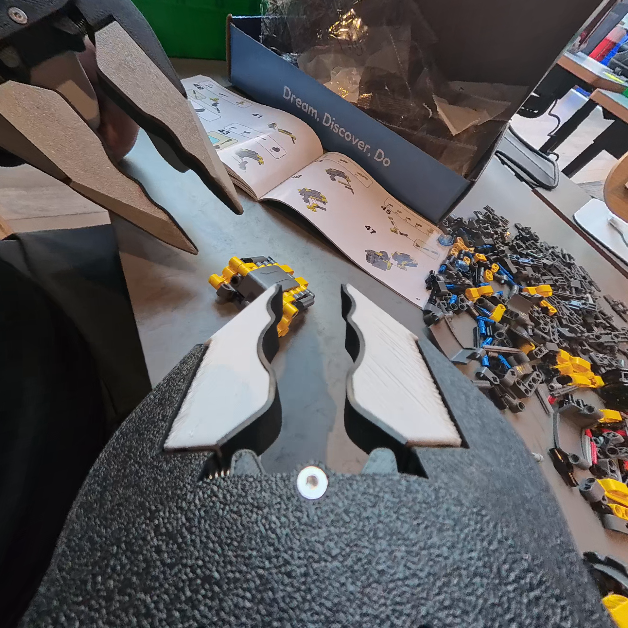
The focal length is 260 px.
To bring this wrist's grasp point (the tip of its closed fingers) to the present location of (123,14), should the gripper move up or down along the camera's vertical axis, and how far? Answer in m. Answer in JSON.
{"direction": "up", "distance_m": 0.135}

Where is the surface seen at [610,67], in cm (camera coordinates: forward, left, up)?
(144.3, -162.6, 134.8)

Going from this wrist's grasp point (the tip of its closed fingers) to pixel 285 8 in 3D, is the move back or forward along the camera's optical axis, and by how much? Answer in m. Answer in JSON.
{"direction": "forward", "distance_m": 0.123}

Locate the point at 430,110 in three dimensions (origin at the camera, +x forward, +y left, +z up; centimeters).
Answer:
(25.8, -11.5, 20.0)

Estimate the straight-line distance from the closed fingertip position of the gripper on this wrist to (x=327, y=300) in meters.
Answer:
0.059

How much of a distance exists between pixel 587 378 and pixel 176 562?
0.333 metres

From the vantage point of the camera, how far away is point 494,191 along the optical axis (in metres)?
0.397

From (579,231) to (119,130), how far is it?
1.938ft

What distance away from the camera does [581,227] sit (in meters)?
0.417

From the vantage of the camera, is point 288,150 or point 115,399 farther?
point 288,150

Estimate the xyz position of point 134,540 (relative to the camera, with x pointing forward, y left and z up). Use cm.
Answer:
(4.4, 3.0, -3.8)

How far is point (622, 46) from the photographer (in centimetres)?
139.4

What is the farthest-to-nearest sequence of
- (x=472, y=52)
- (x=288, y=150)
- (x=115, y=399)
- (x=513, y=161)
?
(x=513, y=161)
(x=472, y=52)
(x=288, y=150)
(x=115, y=399)

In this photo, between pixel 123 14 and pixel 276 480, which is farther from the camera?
pixel 123 14

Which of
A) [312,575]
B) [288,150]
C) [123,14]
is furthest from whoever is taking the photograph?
[288,150]

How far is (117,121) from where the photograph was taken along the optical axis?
176mm

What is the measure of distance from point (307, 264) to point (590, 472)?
0.267 m

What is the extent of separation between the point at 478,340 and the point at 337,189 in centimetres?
19.4

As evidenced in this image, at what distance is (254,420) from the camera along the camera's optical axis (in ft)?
0.221

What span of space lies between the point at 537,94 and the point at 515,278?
6.663 ft

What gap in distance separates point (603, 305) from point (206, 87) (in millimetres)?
543

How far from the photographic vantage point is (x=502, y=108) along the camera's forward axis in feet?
0.962

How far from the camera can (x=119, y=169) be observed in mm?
137

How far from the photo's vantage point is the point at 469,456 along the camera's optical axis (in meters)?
0.060

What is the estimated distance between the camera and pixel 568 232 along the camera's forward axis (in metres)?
0.395

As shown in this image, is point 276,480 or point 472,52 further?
point 472,52

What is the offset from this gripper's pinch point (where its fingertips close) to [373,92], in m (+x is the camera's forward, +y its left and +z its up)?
(0.131, -0.064, 0.224)
